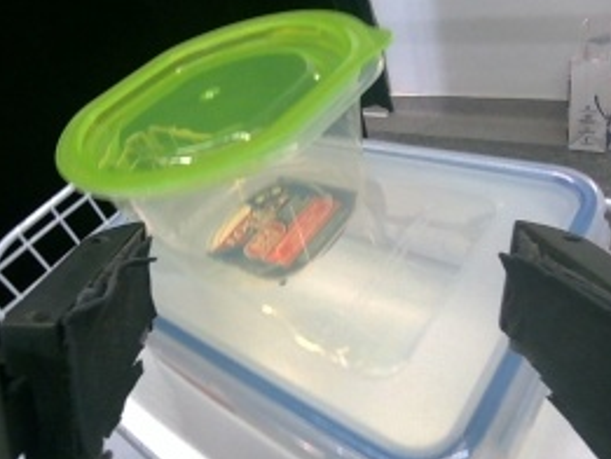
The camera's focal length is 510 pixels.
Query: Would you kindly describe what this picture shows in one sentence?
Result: A clear plastic container with a green lid and a food picture on its side rests on a larger clear container with a blue rim, beside a white wire rack, with dark gripper jaws at the left and right edges.
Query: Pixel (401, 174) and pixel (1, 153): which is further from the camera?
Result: pixel (1, 153)
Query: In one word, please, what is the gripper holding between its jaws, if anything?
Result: Nothing
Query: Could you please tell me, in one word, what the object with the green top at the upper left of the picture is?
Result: Container
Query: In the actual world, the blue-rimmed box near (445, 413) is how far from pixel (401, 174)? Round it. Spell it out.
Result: ten centimetres
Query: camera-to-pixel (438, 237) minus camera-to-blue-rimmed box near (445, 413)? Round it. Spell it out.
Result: four centimetres
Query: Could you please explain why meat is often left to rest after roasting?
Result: Resting lets the juices settle back through the meat, so fewer of them run out when it is cut.
